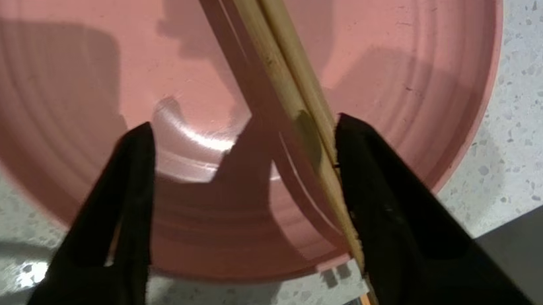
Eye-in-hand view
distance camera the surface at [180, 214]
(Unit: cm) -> 15.9 centimetres
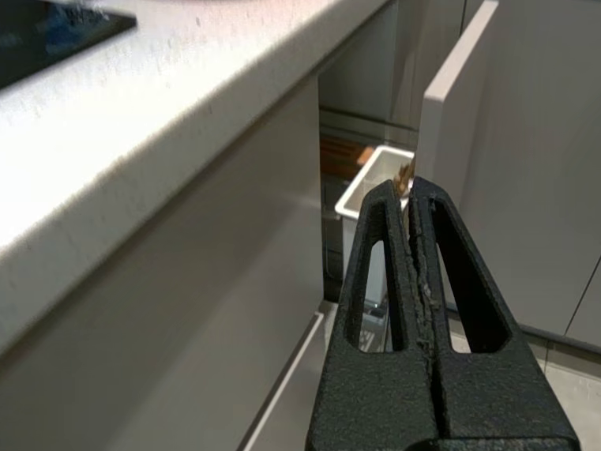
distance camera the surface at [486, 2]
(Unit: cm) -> 64.7 centimetres
